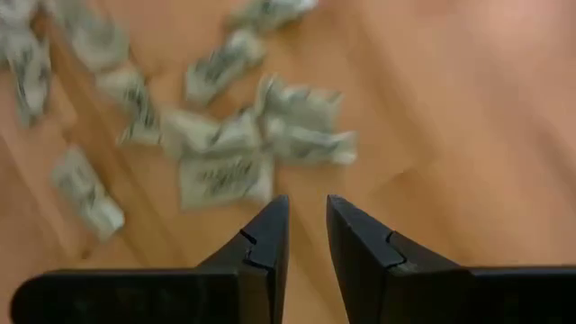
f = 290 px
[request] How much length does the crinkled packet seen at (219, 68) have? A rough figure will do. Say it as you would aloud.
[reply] Six centimetres.
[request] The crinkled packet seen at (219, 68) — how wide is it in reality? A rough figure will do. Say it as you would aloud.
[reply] Two centimetres.
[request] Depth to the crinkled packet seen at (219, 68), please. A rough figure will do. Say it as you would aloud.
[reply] Eighteen centimetres.
